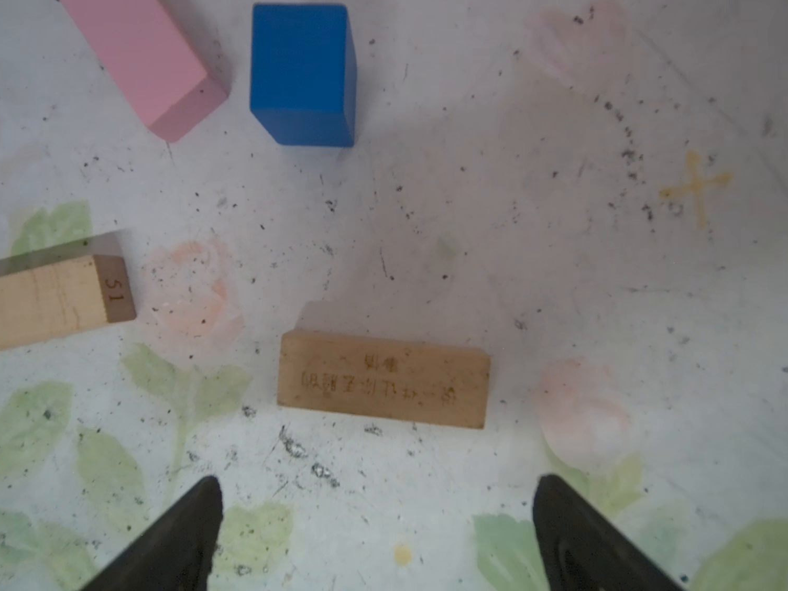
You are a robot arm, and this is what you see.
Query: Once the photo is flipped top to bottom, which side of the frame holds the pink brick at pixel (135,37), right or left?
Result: Left.
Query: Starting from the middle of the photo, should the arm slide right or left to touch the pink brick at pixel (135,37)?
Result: Left.
